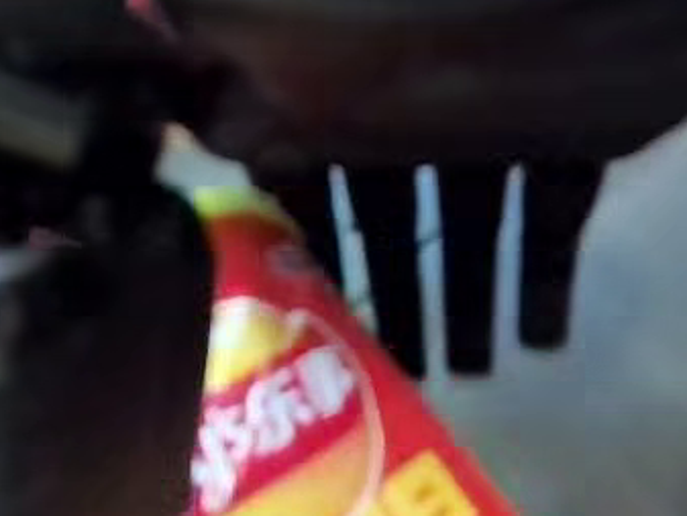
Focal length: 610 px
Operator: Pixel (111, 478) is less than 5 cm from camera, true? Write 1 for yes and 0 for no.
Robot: 0
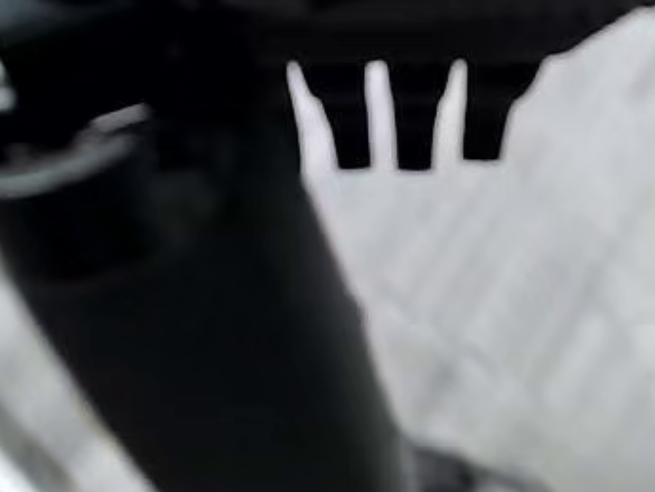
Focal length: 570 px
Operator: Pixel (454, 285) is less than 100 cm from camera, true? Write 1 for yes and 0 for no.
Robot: 1
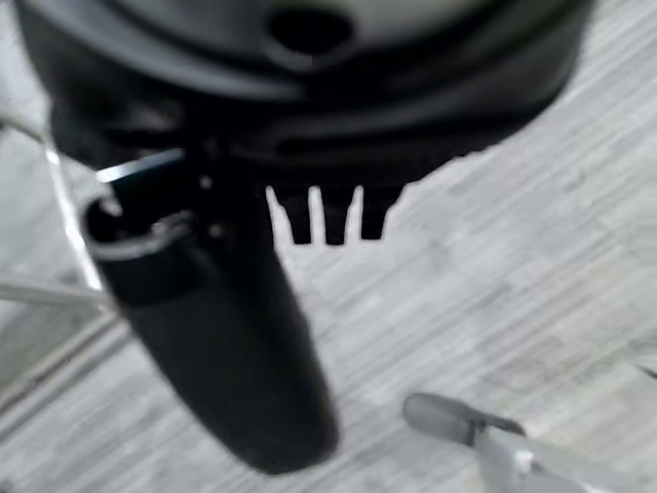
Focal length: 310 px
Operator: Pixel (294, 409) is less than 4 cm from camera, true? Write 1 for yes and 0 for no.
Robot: 0
